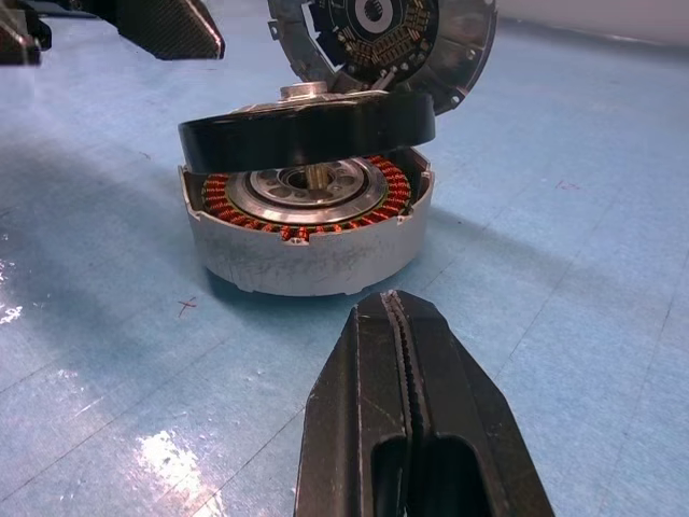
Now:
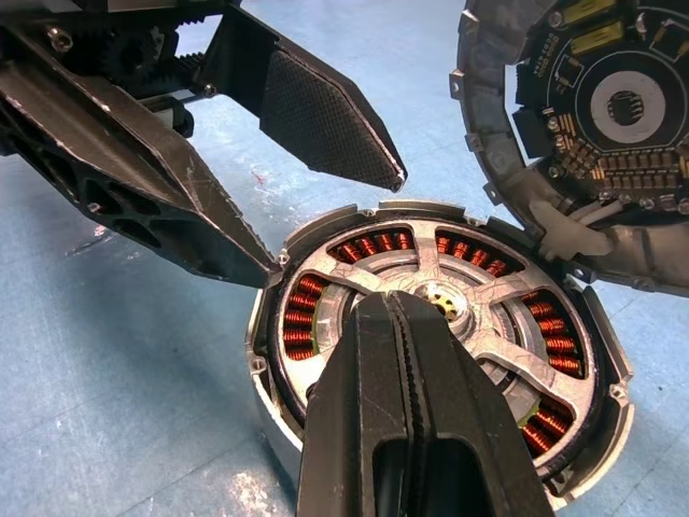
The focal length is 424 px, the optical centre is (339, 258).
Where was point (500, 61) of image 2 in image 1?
[297, 4]
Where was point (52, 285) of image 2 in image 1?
out of view
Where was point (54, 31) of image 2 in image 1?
out of view
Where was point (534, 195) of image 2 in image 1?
[348, 89]
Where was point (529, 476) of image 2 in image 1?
on the gripper
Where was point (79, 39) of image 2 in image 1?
out of view
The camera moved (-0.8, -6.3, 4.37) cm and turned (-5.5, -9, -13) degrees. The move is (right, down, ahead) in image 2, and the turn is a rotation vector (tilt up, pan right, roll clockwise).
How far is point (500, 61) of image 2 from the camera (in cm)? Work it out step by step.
Same point in image 1: (297, 4)
Lens distortion: small
With the camera's turn undone = (297, 4) rotated by (5.5, 9, 13) degrees = (430, -52)
Parallax in y = -52 - 61 = -113 px
Pixels from centre = -52 - 258 = -310 px
Depth = (focal length * move down - pixels from centre * move ahead) / parallax = (424 * (-6.3) - (-310) * 4.37) / (-113) = (-2671.2 - (-1354.7)) / (-113) = -1316.5 / (-113) = 11.7 cm
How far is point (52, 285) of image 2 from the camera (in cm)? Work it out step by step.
Same point in image 1: out of view, so can't triangulate
Estimated depth ~ 14.5 cm
